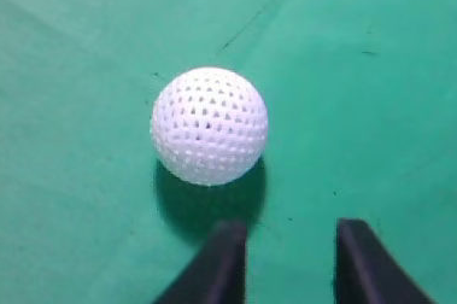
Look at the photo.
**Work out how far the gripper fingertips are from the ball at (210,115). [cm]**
7.5

